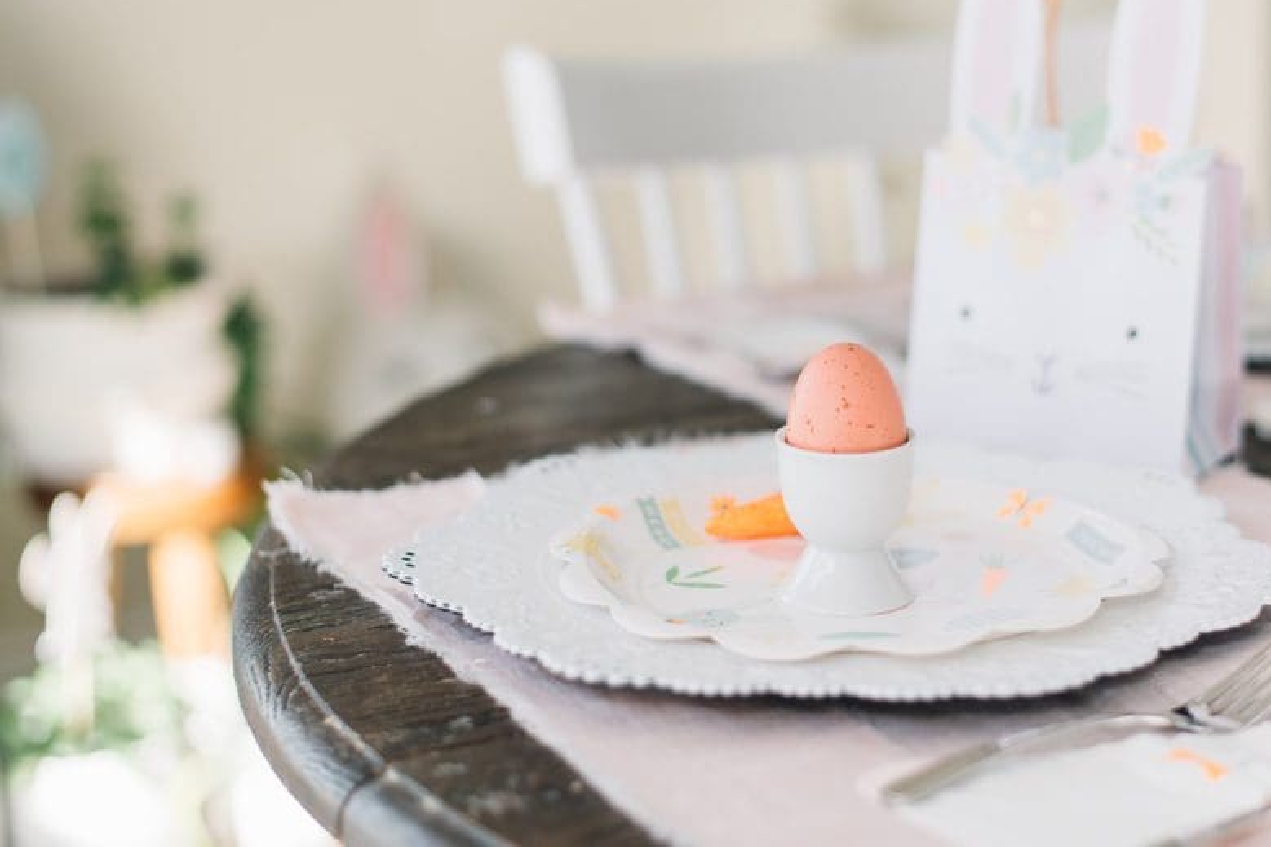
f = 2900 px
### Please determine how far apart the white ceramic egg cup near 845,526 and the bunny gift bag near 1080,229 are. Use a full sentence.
Measured point to point, the white ceramic egg cup near 845,526 and the bunny gift bag near 1080,229 are 9.8in apart.

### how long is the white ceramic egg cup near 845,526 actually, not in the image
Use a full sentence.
From one end to the other, the white ceramic egg cup near 845,526 is roughly 2.2in.

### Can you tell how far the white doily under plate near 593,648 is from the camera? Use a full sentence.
From the viewpoint of this photo, the white doily under plate near 593,648 is 38.0in away.

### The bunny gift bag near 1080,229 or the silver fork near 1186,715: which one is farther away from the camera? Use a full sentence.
Checking the bunny gift bag near 1080,229 against the silver fork near 1186,715, the farther from the camera turns out to be the bunny gift bag.

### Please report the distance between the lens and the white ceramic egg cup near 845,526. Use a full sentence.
Seen from the camera, the white ceramic egg cup near 845,526 lies at a depth of 39.6in.

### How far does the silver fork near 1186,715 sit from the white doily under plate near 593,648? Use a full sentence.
The direct distance between the white doily under plate near 593,648 and the silver fork near 1186,715 works out to 7.8in.

